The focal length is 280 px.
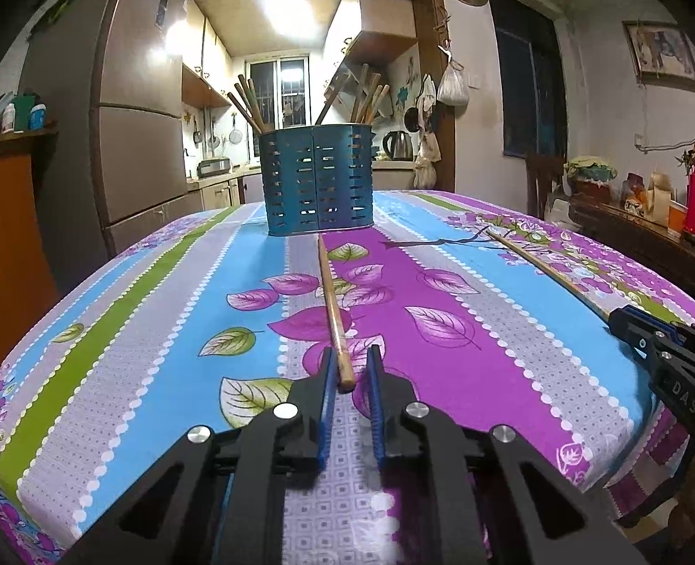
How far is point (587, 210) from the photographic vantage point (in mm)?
674

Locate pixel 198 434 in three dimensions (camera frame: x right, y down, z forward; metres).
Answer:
(-0.042, 0.042, 0.062)

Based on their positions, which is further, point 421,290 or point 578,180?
point 578,180

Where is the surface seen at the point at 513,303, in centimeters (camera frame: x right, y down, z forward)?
(11.5, 1.4, 17.2)

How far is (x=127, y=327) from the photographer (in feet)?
0.549

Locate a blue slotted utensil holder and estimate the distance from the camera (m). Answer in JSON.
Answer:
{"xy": [317, 187], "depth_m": 0.338}

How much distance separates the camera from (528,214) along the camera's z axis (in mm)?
1519

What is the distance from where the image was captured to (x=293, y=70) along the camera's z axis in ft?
8.885

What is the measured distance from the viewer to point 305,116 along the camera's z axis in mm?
3042

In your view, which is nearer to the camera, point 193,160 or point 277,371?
point 277,371

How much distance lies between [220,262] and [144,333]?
134mm

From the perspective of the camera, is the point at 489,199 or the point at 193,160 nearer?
the point at 489,199

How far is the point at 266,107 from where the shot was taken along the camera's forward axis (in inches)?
112.77

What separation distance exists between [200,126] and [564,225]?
11.444ft

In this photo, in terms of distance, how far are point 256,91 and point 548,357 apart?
12.211 feet

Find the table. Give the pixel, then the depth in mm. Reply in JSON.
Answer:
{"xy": [121, 318], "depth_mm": 179}

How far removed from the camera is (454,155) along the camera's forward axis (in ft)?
4.201

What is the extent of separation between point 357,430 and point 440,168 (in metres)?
1.536

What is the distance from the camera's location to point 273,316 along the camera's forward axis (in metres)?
0.177

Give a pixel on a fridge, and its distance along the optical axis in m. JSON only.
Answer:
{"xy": [139, 162], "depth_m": 0.650}
